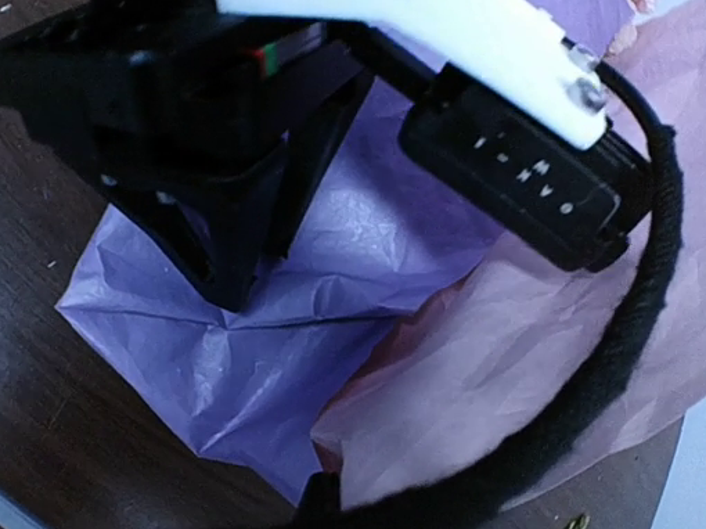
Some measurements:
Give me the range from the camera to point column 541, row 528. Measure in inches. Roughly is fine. 10 inches or so.
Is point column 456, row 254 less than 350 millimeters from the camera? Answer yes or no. yes
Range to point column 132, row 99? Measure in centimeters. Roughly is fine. 6 centimeters.
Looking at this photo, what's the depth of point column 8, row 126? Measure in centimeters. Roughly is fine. That's 13 centimeters.
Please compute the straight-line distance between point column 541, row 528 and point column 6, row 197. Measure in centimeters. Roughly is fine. Looks like 35 centimeters.
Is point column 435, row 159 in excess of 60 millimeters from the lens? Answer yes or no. yes
